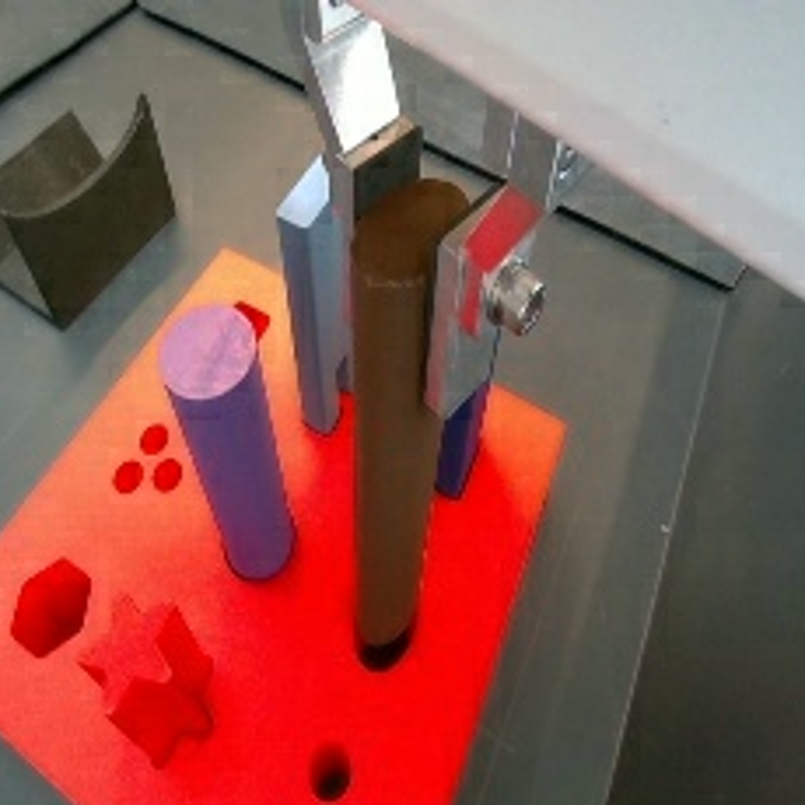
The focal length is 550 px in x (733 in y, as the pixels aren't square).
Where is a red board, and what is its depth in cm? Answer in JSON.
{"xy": [313, 754], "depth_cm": 22.3}
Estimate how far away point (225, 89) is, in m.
0.53
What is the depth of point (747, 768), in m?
0.20
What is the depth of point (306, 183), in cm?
22.0
